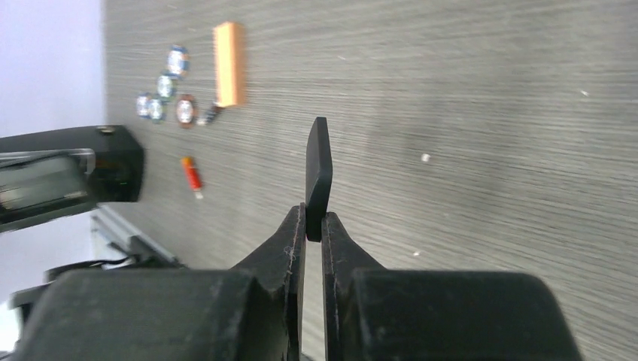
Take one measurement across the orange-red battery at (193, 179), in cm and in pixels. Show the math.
Real size ≈ 5.1 cm
Edges: (185, 157), (200, 198)
Apparent size = √((200 - 185)² + (198 - 157)²) = 44 px
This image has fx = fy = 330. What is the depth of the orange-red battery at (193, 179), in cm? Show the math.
Depth = focal length × real size / apparent size = 330 × 5.1 / 44 = 38.2 cm
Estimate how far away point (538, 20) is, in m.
0.158
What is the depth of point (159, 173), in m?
0.448
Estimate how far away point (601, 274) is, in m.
0.151
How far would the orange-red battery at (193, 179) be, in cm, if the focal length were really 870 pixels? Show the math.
Depth = focal length × real size / apparent size = 870 × 5.1 / 44 = 100.8 cm
